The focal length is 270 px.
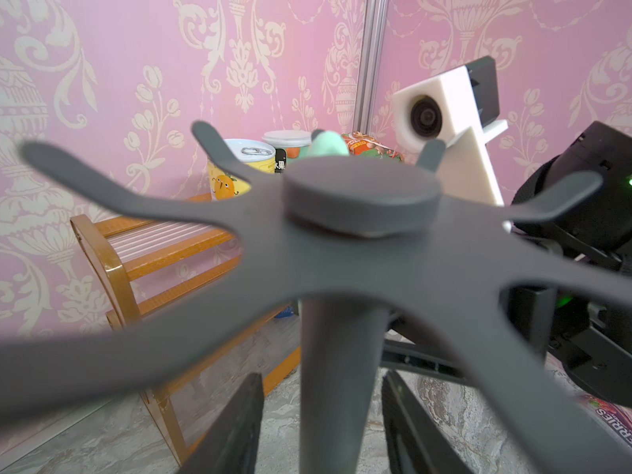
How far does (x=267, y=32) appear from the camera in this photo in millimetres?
427

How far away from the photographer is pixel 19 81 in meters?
0.27

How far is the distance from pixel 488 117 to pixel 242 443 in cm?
16.3

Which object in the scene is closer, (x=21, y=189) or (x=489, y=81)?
(x=489, y=81)

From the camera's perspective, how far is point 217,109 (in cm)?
41.3

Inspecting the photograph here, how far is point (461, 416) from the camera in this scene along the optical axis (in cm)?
41.1

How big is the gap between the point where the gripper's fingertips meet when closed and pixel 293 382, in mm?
399

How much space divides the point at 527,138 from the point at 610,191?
42.2 cm

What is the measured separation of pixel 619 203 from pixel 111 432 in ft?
1.90

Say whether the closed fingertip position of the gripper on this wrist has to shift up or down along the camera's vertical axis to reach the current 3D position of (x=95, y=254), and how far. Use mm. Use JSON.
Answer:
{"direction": "up", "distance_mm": 37}

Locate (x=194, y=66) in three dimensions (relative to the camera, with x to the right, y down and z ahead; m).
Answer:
(-0.168, -0.222, 0.371)

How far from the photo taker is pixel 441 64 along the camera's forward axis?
20.52 inches

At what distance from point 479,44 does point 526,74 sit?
97 millimetres

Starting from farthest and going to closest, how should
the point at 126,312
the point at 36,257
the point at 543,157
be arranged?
the point at 543,157 > the point at 36,257 > the point at 126,312

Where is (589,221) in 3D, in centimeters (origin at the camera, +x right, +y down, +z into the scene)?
(15.6, -0.8, 14.6)

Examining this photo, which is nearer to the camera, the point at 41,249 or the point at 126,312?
the point at 126,312

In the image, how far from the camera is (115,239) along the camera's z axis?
25.6 centimetres

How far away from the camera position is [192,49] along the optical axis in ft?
1.19

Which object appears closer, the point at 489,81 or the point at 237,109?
the point at 489,81

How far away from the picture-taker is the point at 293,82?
0.49 meters

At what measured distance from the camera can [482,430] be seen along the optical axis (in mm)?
396

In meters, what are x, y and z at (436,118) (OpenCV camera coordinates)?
(0.058, -0.054, 0.126)

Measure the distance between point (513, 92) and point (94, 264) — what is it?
25.13 inches

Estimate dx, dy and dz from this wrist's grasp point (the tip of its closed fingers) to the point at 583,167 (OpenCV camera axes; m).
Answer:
(0.150, -0.086, 0.051)

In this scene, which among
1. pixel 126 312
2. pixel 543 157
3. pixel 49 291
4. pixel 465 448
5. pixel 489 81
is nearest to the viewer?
pixel 489 81

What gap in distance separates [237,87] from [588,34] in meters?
0.54

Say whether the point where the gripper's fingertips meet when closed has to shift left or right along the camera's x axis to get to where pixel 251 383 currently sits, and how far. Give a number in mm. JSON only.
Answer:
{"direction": "left", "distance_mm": 24}
